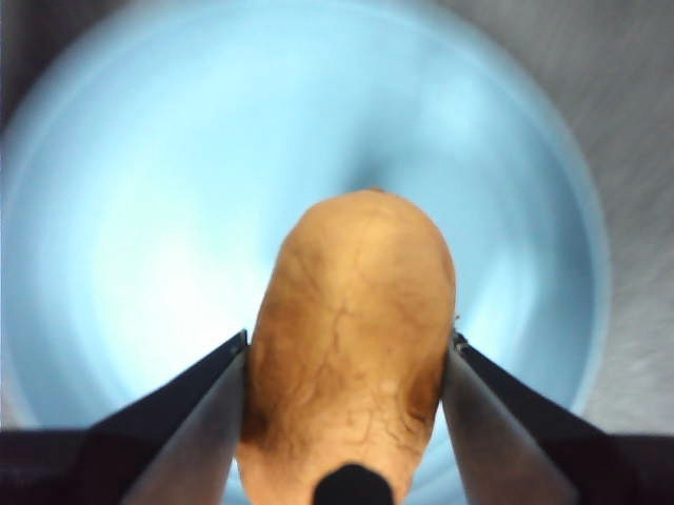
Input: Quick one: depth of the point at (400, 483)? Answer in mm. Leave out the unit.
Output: 104
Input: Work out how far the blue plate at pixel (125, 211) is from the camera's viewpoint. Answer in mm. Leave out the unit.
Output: 174
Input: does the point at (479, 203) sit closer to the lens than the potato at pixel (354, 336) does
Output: Nope
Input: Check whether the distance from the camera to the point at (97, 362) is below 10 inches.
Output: Yep
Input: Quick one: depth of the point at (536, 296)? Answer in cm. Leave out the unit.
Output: 16.9
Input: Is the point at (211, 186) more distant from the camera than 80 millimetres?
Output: Yep
